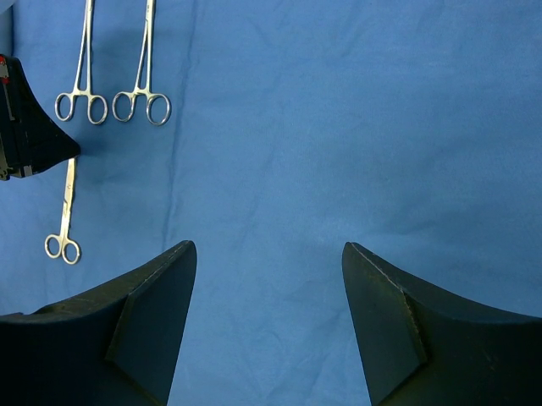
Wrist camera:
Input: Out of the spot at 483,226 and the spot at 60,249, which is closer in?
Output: the spot at 483,226
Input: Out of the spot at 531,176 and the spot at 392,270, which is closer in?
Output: the spot at 392,270
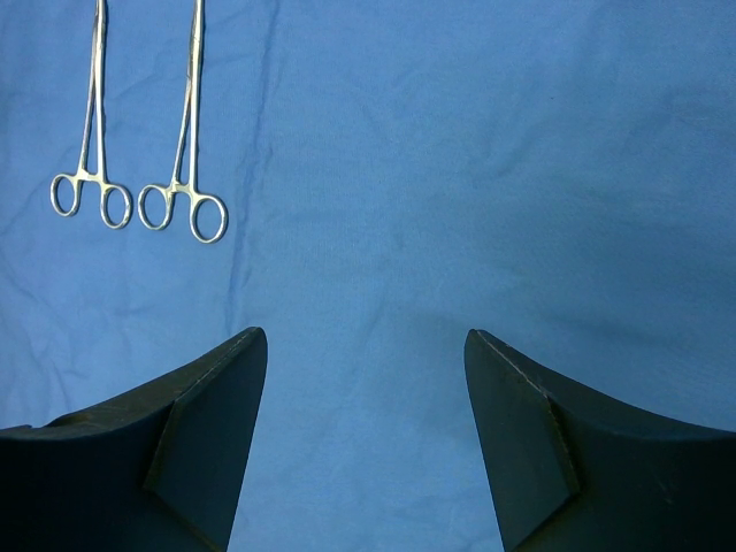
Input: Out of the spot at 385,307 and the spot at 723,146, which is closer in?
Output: the spot at 723,146
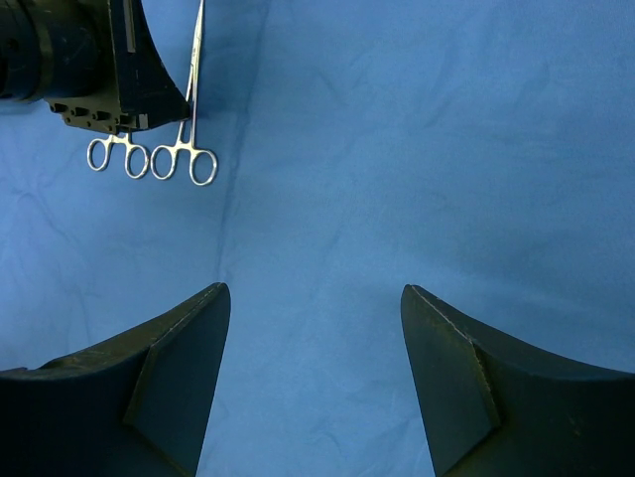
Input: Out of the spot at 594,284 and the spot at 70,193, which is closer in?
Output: the spot at 594,284
